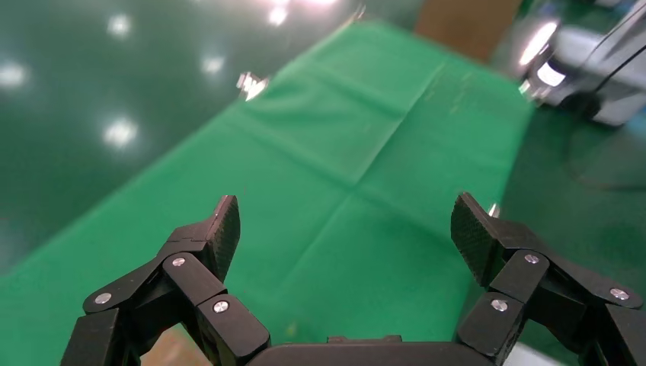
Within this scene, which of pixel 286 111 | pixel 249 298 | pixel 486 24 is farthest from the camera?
pixel 486 24

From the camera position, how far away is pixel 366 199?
671 millimetres

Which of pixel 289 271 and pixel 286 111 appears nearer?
pixel 289 271

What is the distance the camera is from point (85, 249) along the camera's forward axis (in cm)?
52.8

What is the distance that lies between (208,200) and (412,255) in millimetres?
391

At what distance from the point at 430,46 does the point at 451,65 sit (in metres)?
0.099

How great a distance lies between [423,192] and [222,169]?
0.418m

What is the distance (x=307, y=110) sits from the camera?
791mm

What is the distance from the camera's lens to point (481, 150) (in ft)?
2.665

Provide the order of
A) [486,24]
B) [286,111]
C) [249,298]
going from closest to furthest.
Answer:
[249,298]
[286,111]
[486,24]

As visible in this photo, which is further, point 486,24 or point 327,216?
point 486,24

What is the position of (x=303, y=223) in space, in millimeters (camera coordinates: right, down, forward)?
(-38, 67, 620)

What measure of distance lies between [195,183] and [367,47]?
664 millimetres

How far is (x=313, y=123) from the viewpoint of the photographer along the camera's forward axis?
771 mm

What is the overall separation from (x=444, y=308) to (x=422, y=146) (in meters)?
0.376

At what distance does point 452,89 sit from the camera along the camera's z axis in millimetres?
944

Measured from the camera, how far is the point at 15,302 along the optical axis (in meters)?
0.474

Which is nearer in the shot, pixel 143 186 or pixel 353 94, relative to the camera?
pixel 143 186

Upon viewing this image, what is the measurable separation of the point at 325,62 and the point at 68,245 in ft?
2.354

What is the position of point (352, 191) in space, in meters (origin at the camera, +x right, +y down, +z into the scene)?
(0.058, 0.008, 0.677)

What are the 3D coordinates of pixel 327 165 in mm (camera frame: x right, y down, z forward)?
(9, -45, 707)

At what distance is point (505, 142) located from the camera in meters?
0.845

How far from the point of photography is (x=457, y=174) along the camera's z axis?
2.463ft
